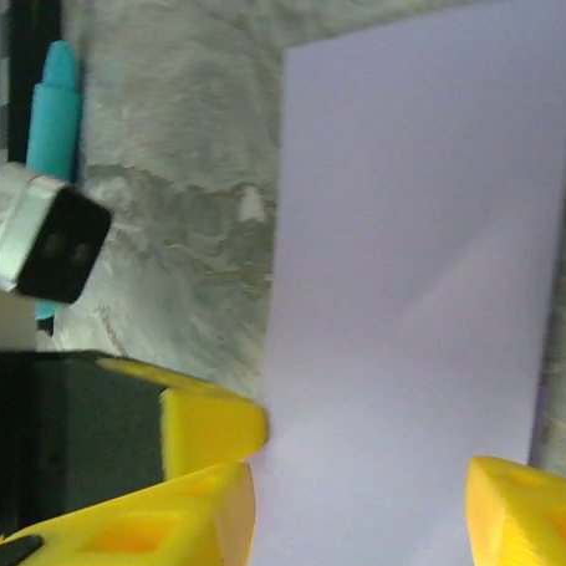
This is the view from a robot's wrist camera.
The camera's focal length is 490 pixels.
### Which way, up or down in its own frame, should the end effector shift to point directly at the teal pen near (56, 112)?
Shift up.

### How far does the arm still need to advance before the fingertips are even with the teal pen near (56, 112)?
Approximately 35.3cm.

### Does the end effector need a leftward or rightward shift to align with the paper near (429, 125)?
Right, no doubt.

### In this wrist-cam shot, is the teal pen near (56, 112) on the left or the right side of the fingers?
Left, no doubt.

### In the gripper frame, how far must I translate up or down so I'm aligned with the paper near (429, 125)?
I'd say 5.6cm up.

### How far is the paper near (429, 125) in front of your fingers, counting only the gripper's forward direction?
Estimated 9.9cm.

